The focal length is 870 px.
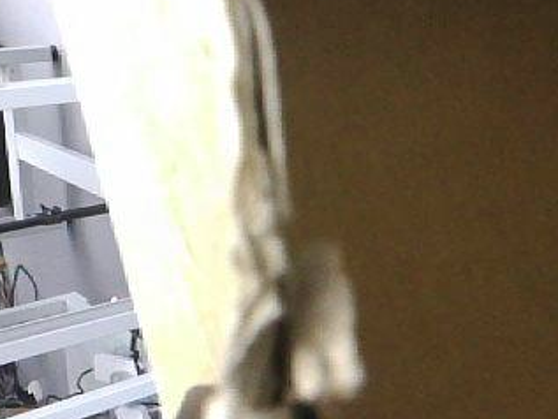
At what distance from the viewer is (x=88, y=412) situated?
2041 mm

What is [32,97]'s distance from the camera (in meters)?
1.863

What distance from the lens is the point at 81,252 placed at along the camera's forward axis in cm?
294.1

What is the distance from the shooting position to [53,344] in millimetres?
2015

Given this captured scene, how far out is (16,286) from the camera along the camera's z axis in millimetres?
3593
